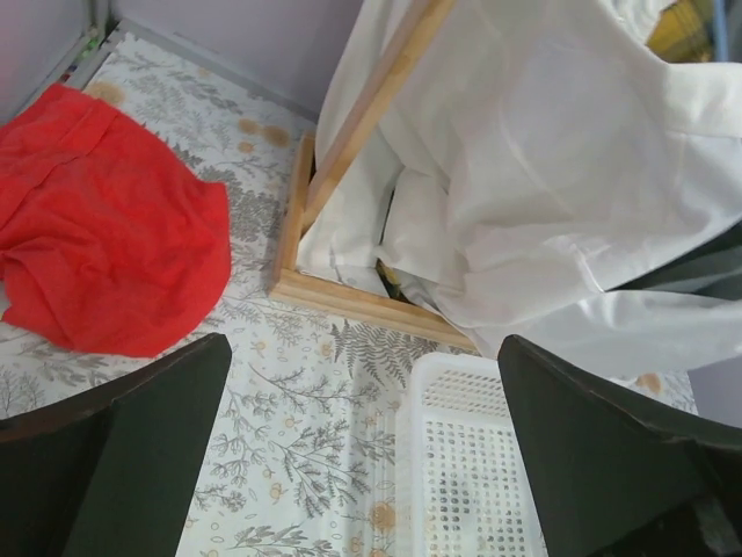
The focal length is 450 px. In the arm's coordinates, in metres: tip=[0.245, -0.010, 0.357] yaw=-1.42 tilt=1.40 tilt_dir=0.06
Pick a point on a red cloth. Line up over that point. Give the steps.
Red cloth: at (114, 237)
Spot straight below the gripper: (199, 463)
Gap right in the image ~ -0.121 m
Gap up in the image ~ 0.200 m
Image right, in the arm's axes = (cos(yaw), sin(yaw)) = (cos(-1.42), sin(-1.42)) = (0.150, -0.989)
Image up, in the arm's axes = (-sin(yaw), cos(yaw)) = (0.989, 0.150)
Move = gap right * image right + gap up * image up = -0.121 * (0.150, -0.989) + 0.200 * (0.989, 0.150) = (0.180, 0.150) m
Goal = tip + move = (0.245, -0.010) + (0.180, 0.150) = (0.425, 0.140) m
Distance to move = sqrt(0.180**2 + 0.150**2) = 0.234 m
Lined up before moving (within 0.02 m)? 0.234 >= 0.02, so no
